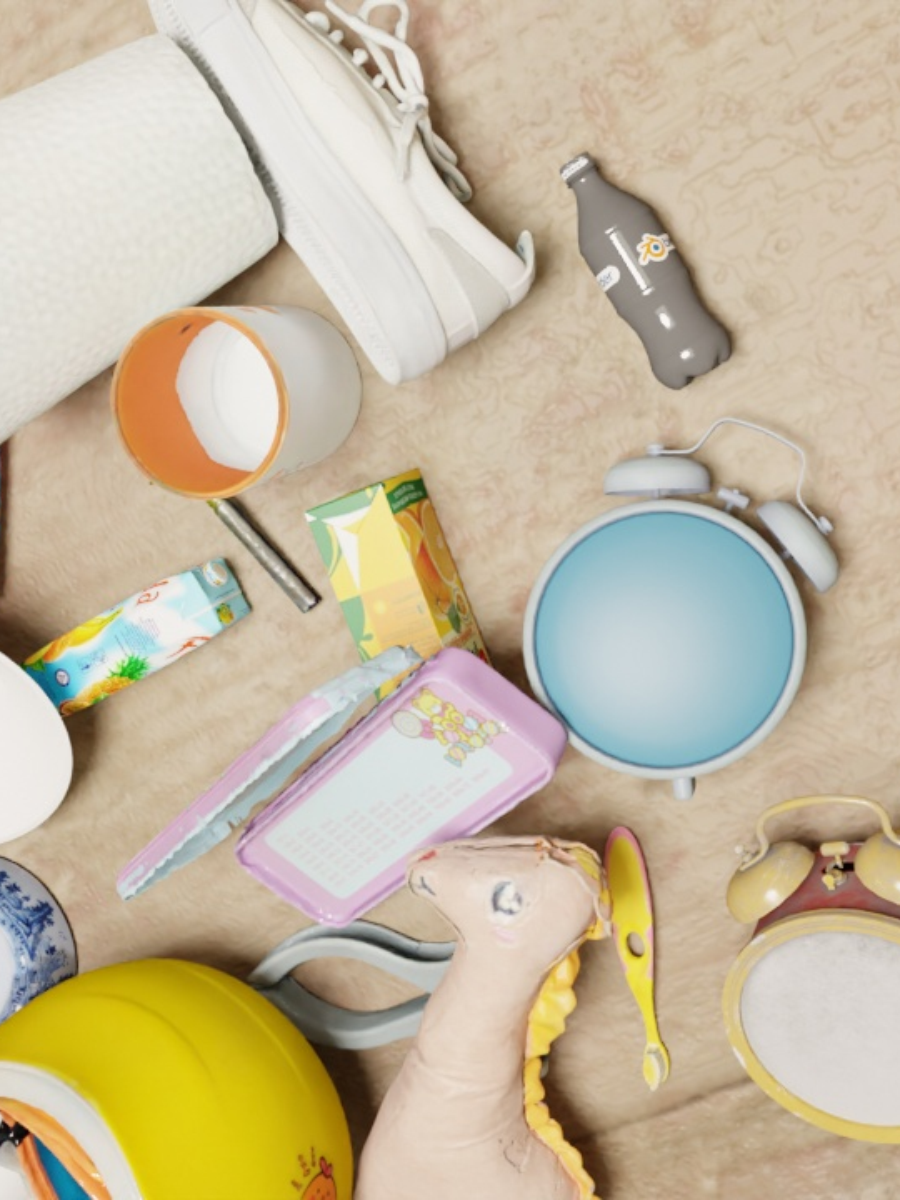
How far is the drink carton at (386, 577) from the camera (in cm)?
72.3
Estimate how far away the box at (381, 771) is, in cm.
69.9
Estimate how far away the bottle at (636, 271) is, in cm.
66.9
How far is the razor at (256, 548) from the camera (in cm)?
75.7
